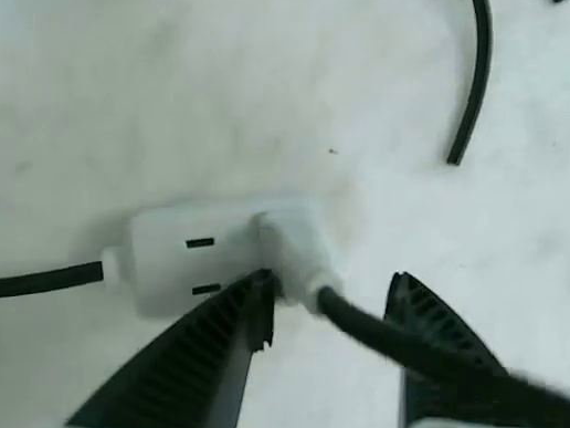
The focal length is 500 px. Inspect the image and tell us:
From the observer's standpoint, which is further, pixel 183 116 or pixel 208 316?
pixel 183 116

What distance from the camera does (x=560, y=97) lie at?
0.153 m

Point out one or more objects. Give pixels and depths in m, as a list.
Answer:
- plug (293, 248): 0.125 m
- slotted socket (171, 260): 0.137 m

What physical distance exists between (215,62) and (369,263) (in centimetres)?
7.2

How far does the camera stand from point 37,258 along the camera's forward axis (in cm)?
13.8

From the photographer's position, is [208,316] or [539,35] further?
[539,35]

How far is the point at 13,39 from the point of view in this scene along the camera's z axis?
0.447ft

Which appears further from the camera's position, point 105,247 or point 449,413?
point 105,247

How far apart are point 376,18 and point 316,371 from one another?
10.5cm

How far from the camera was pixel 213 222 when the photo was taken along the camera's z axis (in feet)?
0.454

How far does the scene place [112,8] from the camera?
139mm

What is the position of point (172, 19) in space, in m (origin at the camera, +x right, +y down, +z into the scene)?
(-0.031, -0.053, 0.140)

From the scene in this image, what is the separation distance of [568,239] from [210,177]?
0.369 ft

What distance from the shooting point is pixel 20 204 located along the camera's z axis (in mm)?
137

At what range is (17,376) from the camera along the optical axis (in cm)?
13.7

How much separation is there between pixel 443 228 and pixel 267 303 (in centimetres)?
6.1

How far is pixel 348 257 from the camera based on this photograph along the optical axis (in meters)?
0.146

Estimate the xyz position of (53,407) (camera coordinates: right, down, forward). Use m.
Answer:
(-0.063, 0.053, 0.138)
